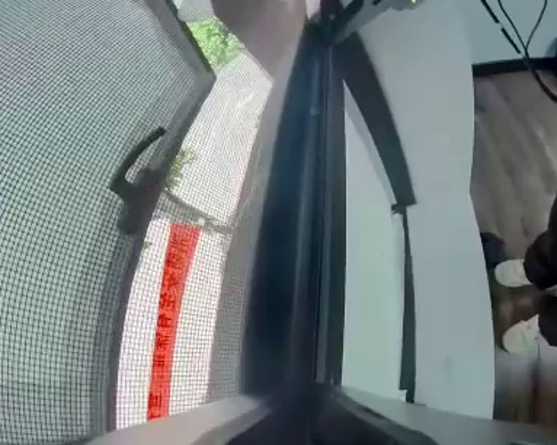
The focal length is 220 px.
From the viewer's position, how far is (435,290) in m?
0.714

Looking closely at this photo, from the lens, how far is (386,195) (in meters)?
0.905

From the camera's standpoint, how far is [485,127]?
93.8 centimetres

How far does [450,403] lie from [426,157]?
919 millimetres

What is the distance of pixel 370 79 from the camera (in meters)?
0.534

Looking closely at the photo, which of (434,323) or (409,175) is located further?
(409,175)

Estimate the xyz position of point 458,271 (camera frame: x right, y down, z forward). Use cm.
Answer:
(71.9, 16.5, 69.0)

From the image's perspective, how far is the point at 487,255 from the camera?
0.660 metres

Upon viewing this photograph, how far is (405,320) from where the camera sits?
725 millimetres

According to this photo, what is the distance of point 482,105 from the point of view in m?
1.003

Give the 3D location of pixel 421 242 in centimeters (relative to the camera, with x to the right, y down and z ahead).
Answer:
(62.3, 6.5, 84.6)

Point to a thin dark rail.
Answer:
(297, 252)

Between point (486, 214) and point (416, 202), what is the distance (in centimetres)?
33.8

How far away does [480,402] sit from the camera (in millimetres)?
400

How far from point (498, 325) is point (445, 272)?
0.309m

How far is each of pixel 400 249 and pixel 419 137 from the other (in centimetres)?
47.3
